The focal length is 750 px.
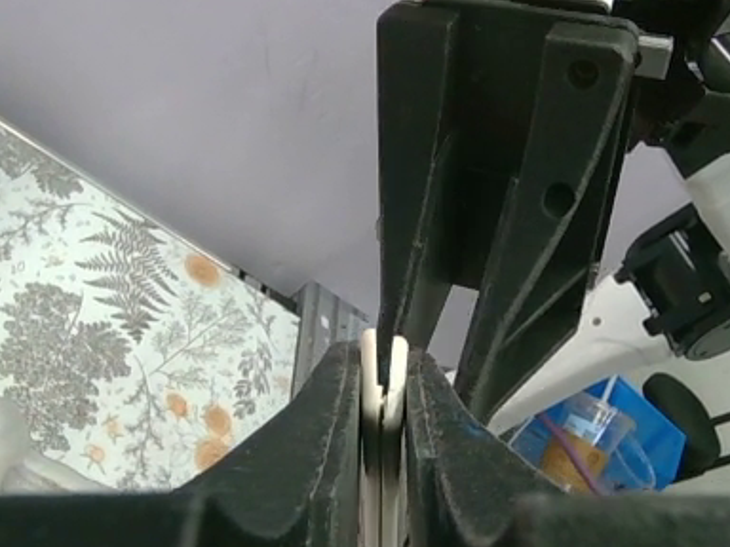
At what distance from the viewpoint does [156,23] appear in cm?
68.5

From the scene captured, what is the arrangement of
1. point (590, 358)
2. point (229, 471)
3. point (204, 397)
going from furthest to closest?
point (204, 397)
point (590, 358)
point (229, 471)

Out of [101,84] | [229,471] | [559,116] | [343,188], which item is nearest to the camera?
[229,471]

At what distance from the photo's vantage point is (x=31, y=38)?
27.34 inches

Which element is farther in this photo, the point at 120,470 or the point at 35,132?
the point at 35,132

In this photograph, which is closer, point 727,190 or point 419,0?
point 419,0

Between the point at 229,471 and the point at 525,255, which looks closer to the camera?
the point at 229,471

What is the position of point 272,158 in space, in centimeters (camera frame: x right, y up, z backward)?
(-9.4, 11.8, -77.1)

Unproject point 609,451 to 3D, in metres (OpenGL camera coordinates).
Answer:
(0.310, -0.225, -0.930)

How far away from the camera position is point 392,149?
0.208 m

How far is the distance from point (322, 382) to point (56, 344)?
0.520 meters

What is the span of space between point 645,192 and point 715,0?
53.8cm

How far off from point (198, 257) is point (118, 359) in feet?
0.596

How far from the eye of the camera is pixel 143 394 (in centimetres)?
61.2

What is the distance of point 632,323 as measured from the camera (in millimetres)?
524

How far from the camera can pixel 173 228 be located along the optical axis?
81.7 cm

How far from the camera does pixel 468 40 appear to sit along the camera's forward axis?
20.2 cm

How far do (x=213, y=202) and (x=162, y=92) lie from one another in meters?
0.129

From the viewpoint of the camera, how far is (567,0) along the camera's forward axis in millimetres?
200

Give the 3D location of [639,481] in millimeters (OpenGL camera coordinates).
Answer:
(370, -280, -986)

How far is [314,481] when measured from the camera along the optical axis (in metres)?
0.082

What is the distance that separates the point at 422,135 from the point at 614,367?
1.271 ft
